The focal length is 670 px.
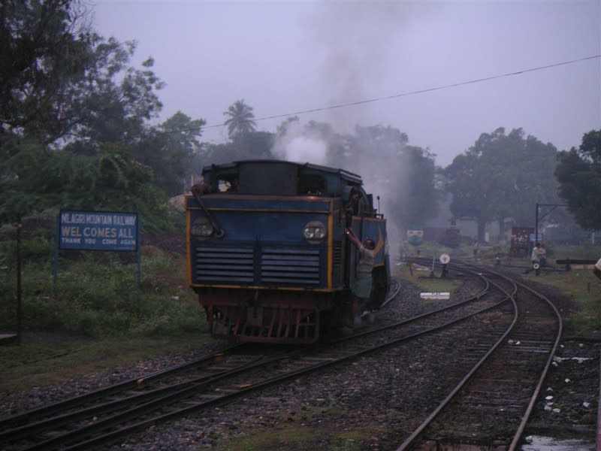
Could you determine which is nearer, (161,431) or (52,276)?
(161,431)

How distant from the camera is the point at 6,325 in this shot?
1188cm

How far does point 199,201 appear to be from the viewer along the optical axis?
10.3 meters

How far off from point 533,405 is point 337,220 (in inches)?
158

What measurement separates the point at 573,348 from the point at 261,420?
7034mm

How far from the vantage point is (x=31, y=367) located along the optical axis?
937 cm

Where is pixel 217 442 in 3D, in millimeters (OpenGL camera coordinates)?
(-752, -1963, -6113)

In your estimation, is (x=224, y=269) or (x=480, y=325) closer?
(x=224, y=269)

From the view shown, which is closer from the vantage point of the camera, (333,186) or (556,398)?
(556,398)

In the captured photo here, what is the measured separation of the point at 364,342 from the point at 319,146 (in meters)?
14.7

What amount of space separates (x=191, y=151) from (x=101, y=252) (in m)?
41.1

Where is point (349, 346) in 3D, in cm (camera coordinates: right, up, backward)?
(84, -206, -1147)

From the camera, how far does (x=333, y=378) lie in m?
8.95

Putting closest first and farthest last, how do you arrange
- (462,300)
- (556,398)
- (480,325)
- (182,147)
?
(556,398) < (480,325) < (462,300) < (182,147)

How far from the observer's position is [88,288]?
13.9 meters

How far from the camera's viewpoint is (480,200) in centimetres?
7994

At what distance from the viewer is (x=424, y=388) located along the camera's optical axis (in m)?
8.44

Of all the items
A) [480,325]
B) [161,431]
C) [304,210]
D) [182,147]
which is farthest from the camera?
[182,147]

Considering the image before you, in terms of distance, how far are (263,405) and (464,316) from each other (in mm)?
9481

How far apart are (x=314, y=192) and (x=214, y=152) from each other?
49228mm

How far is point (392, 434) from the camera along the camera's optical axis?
21.0 feet

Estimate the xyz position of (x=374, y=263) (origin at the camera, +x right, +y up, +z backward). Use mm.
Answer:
(1426, -731, -13008)

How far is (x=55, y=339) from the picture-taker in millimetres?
11625
